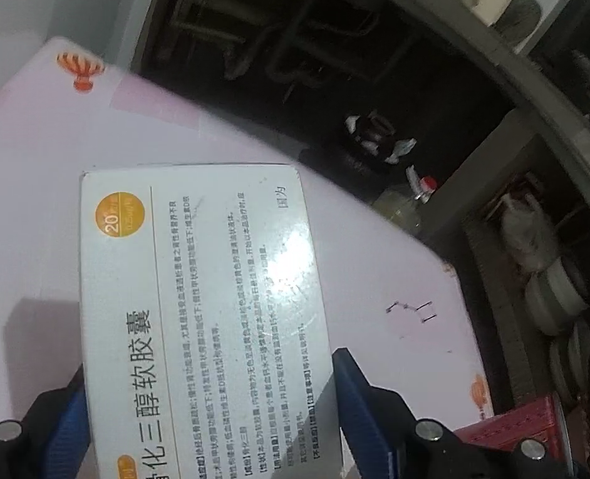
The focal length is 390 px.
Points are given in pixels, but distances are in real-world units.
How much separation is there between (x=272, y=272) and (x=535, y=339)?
0.954 m

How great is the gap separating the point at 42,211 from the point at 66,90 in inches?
6.67

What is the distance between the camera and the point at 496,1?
1139 mm

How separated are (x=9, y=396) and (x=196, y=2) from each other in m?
1.414

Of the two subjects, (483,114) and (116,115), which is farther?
(483,114)

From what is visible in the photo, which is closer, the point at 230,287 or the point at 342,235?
the point at 230,287

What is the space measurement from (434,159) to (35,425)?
1.400 metres

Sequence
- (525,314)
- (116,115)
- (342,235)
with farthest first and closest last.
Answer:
1. (525,314)
2. (342,235)
3. (116,115)

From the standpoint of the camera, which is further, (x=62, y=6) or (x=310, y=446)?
(x=62, y=6)

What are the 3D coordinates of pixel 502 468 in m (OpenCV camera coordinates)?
(0.053, 0.052, 0.070)

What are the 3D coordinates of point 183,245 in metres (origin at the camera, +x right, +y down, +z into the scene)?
(-0.032, 0.001, 0.106)

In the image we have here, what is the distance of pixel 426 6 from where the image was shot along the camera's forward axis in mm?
828

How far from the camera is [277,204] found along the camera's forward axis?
0.399 ft

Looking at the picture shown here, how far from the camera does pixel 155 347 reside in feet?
0.305

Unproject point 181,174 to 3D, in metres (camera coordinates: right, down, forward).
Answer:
(-0.034, -0.020, 0.113)

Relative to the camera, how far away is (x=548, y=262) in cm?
83.8

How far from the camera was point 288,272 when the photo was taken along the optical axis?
0.377ft

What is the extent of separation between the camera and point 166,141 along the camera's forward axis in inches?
13.89

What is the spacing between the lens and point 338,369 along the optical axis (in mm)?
108

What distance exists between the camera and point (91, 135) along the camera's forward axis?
30.6 centimetres

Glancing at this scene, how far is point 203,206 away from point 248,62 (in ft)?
4.538

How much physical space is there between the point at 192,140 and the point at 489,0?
4.727 feet

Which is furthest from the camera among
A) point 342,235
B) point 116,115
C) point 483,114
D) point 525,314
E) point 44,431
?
point 483,114
